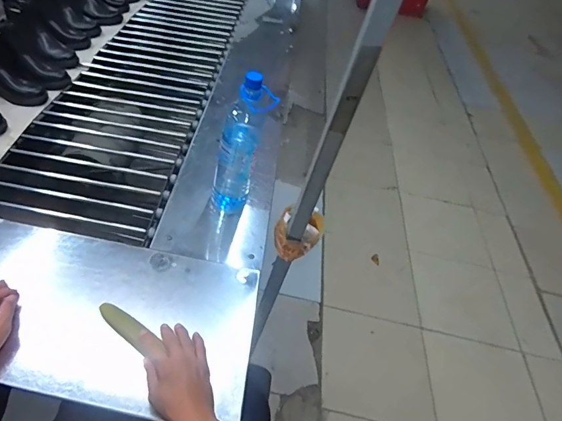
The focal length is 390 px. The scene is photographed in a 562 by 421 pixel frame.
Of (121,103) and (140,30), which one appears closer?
(121,103)

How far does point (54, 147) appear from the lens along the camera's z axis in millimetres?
955

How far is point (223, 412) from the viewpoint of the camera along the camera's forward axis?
591 mm

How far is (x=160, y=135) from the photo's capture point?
1.094 metres

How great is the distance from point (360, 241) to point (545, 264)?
2.691 ft

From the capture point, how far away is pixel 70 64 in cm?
114.5

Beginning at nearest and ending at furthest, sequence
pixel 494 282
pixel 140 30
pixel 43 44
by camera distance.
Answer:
pixel 43 44, pixel 140 30, pixel 494 282

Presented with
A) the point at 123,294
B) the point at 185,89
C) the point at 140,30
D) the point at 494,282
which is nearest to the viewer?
the point at 123,294

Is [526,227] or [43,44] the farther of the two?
[526,227]

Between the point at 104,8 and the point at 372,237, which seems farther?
the point at 372,237

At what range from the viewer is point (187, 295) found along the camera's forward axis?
70.7 cm

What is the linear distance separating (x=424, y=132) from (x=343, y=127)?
2000 millimetres

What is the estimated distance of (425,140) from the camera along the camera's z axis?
7.964 feet

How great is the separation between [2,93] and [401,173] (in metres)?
1.887

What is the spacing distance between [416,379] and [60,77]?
157.7 centimetres

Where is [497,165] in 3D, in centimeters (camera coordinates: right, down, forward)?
(112.6, -24.1, 233.5)

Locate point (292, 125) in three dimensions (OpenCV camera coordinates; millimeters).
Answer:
(55, -523, 2481)

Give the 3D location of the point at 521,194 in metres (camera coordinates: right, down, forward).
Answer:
(1.164, -0.077, 2.193)

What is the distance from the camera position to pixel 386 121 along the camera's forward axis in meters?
2.449

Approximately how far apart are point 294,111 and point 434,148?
82.0cm

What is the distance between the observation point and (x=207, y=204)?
0.868 m

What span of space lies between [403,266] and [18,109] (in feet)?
5.220

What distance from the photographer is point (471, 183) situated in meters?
2.258
